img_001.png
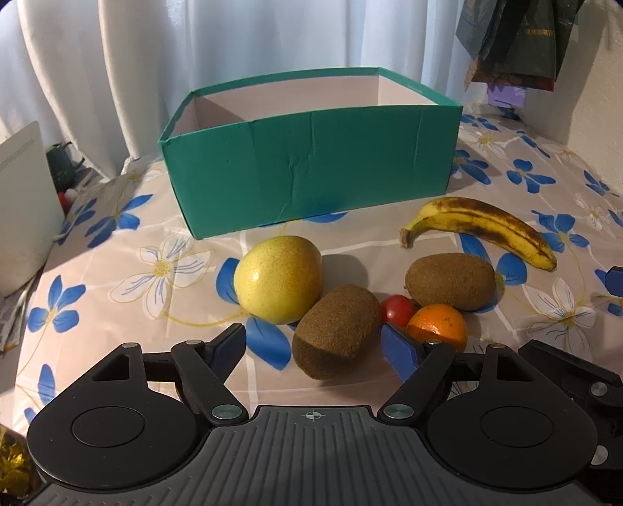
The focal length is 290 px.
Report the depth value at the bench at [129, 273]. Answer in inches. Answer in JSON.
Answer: {"value_in": 9.9}
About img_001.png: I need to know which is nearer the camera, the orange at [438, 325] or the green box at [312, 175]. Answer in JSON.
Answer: {"value": "orange"}
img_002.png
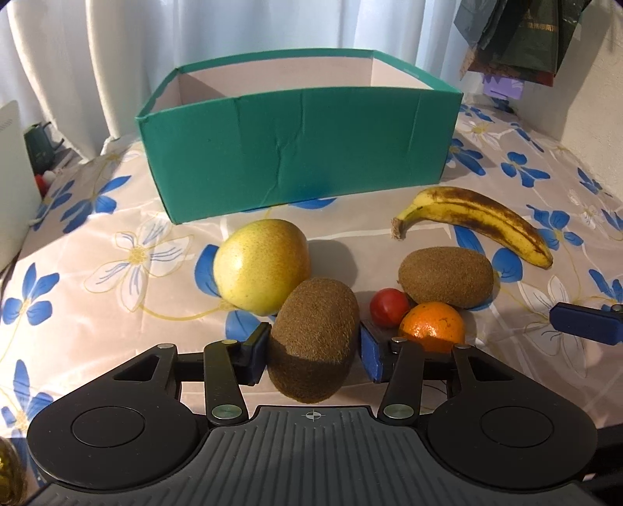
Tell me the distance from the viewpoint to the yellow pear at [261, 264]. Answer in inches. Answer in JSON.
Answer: {"value_in": 6.2}
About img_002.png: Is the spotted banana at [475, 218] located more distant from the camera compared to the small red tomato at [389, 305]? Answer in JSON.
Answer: {"value": true}
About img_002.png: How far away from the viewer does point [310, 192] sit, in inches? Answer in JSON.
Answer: {"value_in": 10.3}
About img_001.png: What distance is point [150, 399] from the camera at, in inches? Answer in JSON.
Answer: {"value_in": 2.3}
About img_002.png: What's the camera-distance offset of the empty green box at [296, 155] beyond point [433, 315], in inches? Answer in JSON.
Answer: {"value_in": 2.9}
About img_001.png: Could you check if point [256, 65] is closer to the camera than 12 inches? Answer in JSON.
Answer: {"value": false}
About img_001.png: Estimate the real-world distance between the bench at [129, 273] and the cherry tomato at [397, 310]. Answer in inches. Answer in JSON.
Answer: {"value_in": 9.8}
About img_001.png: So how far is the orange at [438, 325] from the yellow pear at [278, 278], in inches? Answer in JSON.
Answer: {"value_in": 4.0}
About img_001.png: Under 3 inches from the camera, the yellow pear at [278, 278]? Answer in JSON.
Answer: {"value": false}
